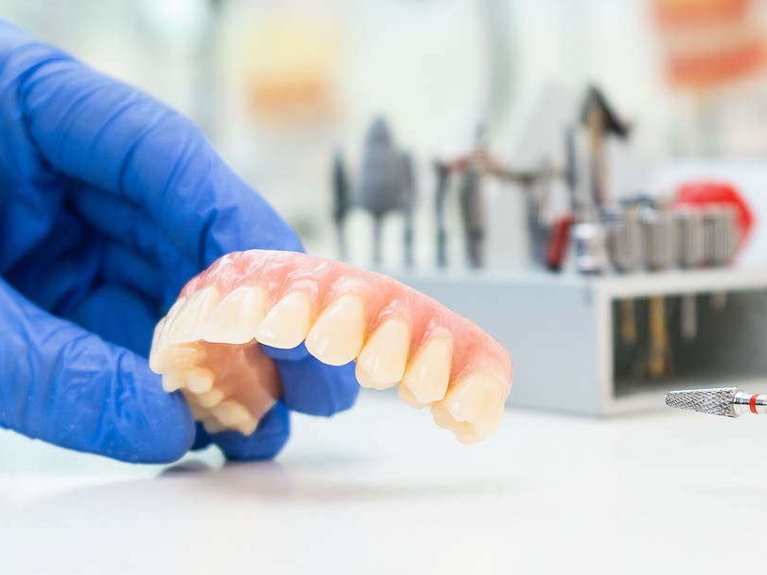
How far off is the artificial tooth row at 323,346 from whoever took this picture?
0.409 m
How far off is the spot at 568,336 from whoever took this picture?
0.532 m
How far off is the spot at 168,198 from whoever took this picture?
0.453 m
